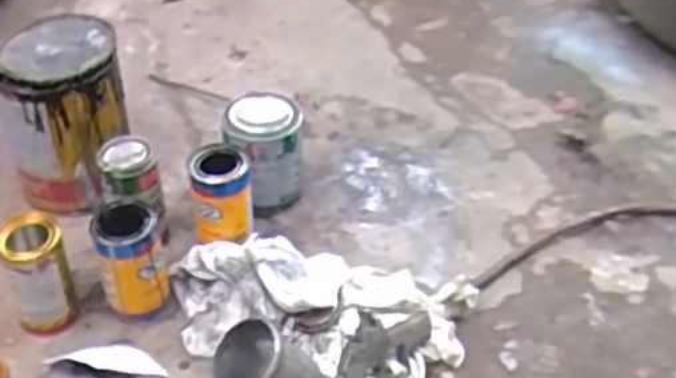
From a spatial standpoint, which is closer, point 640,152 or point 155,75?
point 640,152

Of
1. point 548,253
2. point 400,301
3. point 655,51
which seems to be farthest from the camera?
point 655,51

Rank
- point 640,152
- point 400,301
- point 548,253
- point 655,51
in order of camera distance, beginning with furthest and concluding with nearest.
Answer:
point 655,51, point 640,152, point 548,253, point 400,301

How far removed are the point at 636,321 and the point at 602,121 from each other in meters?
0.365

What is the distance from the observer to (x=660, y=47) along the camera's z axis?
4.562 ft

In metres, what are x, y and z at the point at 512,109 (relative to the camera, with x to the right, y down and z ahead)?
(0.262, -0.121, 1.257)

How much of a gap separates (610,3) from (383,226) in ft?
2.316

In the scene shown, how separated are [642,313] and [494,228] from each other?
197 millimetres

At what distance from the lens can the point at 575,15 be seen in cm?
147.5

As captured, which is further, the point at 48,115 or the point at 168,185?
the point at 168,185

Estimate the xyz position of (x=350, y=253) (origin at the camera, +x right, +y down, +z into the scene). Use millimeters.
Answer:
(14, 79, 1015)

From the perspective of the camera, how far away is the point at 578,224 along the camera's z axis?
1.049 meters

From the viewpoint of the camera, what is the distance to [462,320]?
3.077 feet

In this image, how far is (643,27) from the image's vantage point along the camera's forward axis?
1.395 meters

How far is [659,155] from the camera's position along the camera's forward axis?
111.9 centimetres

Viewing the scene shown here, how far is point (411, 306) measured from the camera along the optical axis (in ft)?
2.975

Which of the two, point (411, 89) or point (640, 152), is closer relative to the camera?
point (640, 152)

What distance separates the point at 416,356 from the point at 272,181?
0.291 m

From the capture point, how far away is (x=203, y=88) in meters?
1.260

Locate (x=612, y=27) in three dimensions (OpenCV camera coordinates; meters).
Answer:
(0.465, -0.277, 1.423)

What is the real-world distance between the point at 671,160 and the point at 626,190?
3.15 inches

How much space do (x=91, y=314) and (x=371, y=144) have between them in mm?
456

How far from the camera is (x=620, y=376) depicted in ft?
2.981
